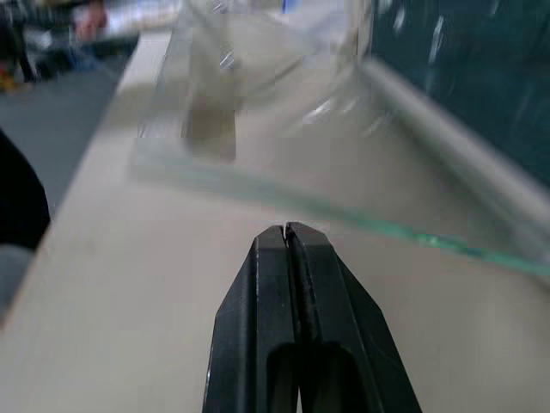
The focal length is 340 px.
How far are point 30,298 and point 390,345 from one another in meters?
0.20

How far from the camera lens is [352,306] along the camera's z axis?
2.49 inches

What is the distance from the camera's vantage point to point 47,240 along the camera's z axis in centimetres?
22.1

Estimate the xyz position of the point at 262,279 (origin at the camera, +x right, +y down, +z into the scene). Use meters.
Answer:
(-0.002, 0.014, 0.066)

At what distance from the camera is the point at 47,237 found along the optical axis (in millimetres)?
224

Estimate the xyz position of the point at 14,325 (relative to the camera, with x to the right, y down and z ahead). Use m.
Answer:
(-0.134, 0.063, 0.175)

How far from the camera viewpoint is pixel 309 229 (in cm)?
8.6

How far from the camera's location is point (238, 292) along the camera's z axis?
0.221ft

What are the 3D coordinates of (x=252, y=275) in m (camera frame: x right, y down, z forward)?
(-0.004, 0.014, 0.070)

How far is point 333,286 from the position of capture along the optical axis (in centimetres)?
6.6

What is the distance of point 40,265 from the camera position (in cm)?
20.6

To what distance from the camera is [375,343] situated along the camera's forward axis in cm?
5.9

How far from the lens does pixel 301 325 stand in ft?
0.20
